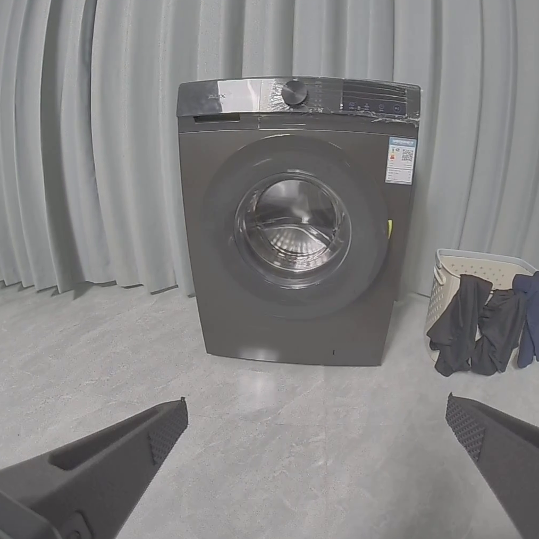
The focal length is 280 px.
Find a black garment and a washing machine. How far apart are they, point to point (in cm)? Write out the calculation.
Black garment: pixel (451, 334), depth ≈ 77.7 cm
Washing machine: pixel (295, 169), depth ≈ 62.6 cm
Gap across the image ≈ 63.7 cm
Depth gap = 77.7 - 62.6 = 15.1 cm
Distance = √(gap across the image² + depth gap²) = √(63.7² + 15.1²) = 65.5 cm
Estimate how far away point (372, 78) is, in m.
0.933
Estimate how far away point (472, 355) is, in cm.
80.3
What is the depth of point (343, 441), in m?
0.637
